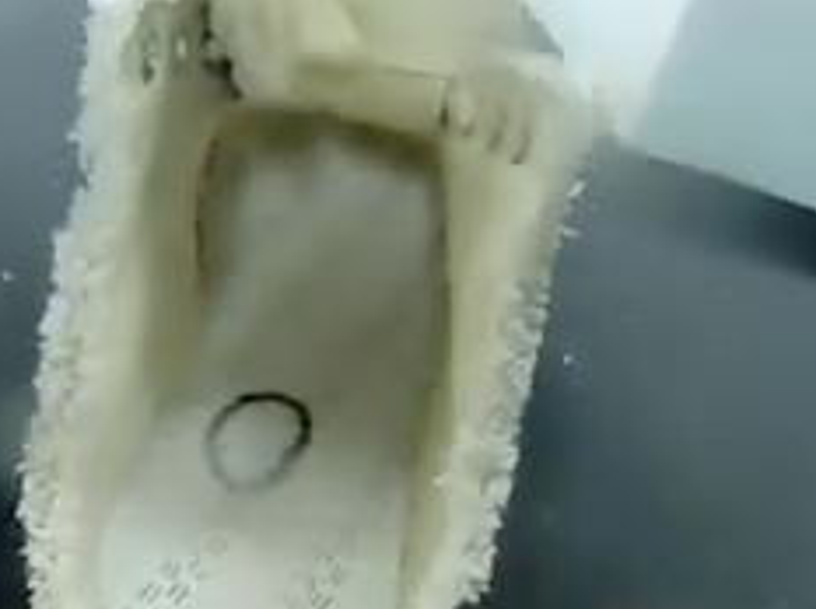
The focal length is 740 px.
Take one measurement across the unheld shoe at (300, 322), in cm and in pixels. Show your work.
Actual size ≈ 7.9 cm
Edge pixels: (49, 286), (534, 357)
Size in the image = √((534 − 49)² + (357 − 286)²) = 490 px
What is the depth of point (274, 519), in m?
0.155
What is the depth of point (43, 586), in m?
0.098
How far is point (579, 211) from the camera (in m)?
0.297
